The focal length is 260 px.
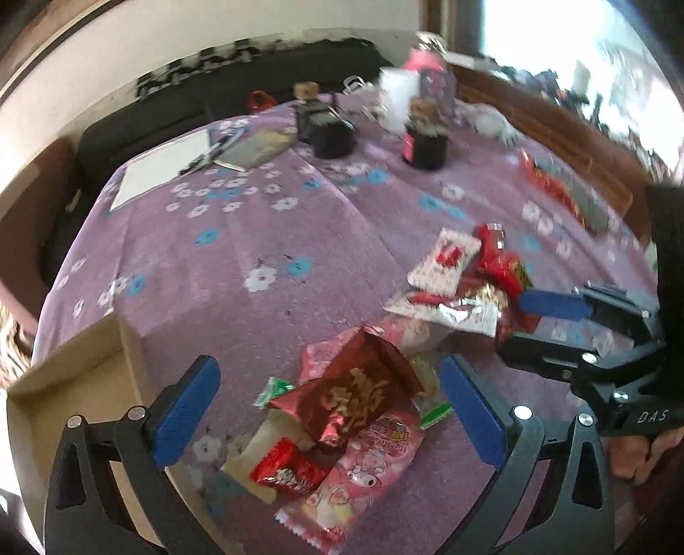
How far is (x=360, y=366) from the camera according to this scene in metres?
0.117

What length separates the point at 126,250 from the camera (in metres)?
0.241

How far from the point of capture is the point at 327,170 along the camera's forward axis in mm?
304

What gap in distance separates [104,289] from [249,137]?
321 millimetres

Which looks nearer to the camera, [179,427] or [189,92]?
[179,427]

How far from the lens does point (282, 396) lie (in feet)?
0.384

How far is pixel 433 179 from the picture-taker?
0.282 m

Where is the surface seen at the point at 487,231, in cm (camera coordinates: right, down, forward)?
(14.7, -4.6, 21.1)

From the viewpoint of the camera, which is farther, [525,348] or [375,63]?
[375,63]

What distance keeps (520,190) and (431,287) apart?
0.241 meters

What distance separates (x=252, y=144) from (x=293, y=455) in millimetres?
405

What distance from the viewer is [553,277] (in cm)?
19.1

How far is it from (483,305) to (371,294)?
0.082 metres

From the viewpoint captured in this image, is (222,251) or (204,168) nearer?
(222,251)

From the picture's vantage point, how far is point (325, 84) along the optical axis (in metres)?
1.104

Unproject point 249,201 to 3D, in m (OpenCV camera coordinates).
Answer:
(-0.089, -0.088, 0.274)

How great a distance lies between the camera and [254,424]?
0.140 meters

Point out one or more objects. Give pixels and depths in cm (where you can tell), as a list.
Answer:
- pink packet [368, 461]: 11.3 cm
- open cardboard box [64, 384]
- white sheet [163, 171]: 35.2 cm
